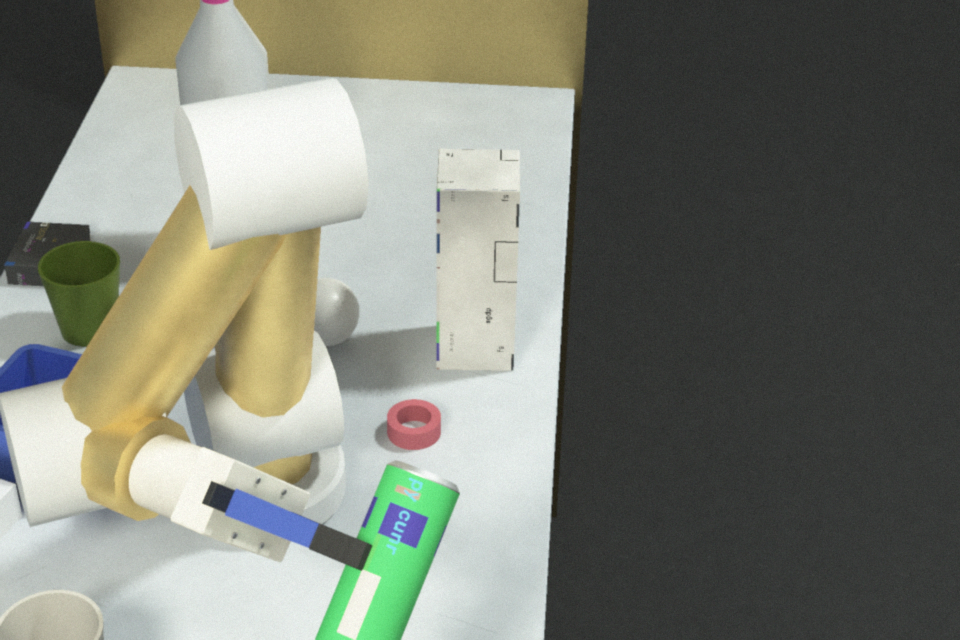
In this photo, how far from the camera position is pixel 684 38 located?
12.208ft

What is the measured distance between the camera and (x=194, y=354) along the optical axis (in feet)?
3.905

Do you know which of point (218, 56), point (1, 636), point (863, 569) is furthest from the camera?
point (863, 569)

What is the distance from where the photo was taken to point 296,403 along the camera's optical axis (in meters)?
1.346

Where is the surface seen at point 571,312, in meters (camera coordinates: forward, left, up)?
(2.884, -0.160, 0.013)

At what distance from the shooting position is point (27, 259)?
1.681 metres

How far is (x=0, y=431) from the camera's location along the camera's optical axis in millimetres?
1386

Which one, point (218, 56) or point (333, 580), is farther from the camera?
point (218, 56)

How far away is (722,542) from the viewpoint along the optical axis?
2434mm

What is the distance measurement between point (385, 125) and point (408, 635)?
80.5 cm

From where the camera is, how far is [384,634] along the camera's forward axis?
1.072m

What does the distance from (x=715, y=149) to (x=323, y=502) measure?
6.854 ft

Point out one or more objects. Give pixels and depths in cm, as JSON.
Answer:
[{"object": "box", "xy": [476, 258], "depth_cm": 151.0}, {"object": "cup", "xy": [75, 299], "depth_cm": 156.2}]

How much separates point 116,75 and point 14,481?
76.9cm

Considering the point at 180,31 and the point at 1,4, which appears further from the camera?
the point at 1,4

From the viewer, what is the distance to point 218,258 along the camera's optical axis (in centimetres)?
114.9

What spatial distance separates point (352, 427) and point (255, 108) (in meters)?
0.466

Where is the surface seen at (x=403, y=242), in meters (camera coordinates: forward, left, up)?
(1.762, 0.082, 0.083)
